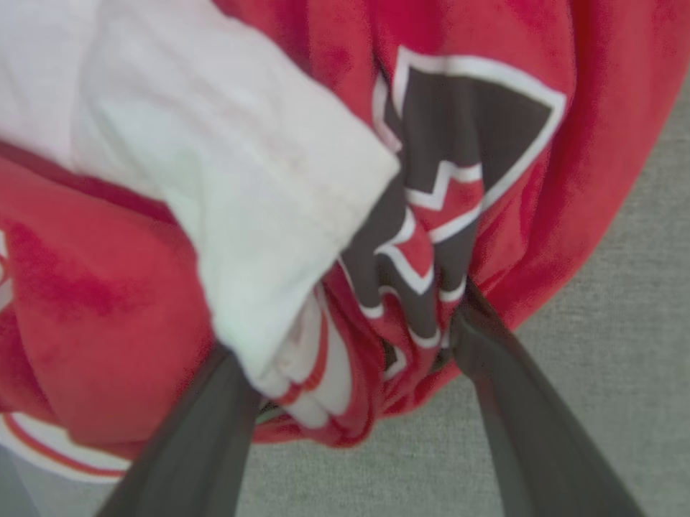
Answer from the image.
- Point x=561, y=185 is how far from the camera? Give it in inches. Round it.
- Roughly 3 in.
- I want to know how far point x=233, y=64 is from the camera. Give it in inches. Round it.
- Approximately 3 in.
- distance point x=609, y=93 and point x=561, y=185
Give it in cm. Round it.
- My estimate is 2 cm.
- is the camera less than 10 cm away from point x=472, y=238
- Yes.
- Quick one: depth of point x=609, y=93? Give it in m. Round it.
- I'd estimate 0.07 m.
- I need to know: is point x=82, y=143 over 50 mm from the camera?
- Yes.
